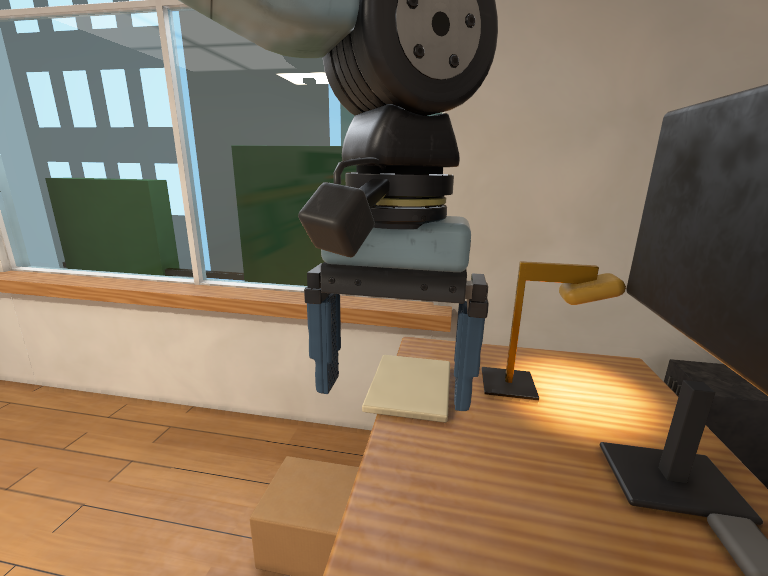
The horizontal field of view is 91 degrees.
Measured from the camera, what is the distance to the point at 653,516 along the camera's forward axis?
1.881 feet

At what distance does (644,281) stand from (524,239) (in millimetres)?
810

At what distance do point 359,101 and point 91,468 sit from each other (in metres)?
2.111

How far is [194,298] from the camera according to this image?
5.746 ft

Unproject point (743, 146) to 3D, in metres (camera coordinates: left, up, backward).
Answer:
(-0.477, 0.188, -0.504)

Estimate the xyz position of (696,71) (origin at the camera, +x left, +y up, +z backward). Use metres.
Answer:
(-1.041, 0.721, -1.267)

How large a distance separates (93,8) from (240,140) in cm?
90.3

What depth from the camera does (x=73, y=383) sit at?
2221 mm

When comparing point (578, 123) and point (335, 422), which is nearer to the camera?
point (578, 123)

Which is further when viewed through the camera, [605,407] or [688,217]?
[605,407]

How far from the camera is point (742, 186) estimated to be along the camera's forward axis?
19.72 inches

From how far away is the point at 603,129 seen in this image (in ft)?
4.474

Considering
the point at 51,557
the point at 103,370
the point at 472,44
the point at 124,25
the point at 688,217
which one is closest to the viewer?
the point at 472,44

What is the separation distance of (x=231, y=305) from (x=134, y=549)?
937mm

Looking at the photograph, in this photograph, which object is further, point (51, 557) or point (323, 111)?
point (323, 111)

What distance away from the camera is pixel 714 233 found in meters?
0.548

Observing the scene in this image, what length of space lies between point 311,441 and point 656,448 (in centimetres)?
149.2

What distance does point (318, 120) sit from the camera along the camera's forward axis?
2289 mm

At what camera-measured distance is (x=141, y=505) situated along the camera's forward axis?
148.5 cm

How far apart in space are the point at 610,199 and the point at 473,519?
1.308 m

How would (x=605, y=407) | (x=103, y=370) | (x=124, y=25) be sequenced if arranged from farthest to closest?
(x=124, y=25) → (x=103, y=370) → (x=605, y=407)

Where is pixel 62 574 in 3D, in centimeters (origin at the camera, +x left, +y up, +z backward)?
(104.1, -92.7, -123.1)

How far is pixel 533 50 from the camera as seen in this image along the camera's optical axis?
1.333 metres
